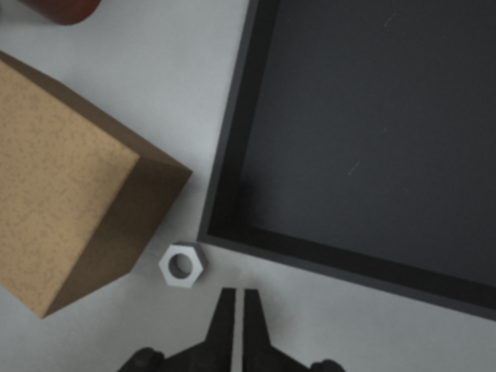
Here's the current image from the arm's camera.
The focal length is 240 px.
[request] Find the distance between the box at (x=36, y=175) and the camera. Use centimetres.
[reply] Approximately 10.3 centimetres.
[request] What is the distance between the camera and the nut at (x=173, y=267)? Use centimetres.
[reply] About 15.7 centimetres from the camera.
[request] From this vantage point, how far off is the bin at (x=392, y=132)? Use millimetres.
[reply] It's 150 millimetres away.
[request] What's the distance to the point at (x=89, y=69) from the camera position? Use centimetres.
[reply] The camera is 17.7 centimetres from the point at (x=89, y=69).
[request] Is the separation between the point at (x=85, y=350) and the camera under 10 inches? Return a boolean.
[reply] true
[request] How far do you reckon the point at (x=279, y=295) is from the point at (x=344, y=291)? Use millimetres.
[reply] Looks like 40 millimetres.
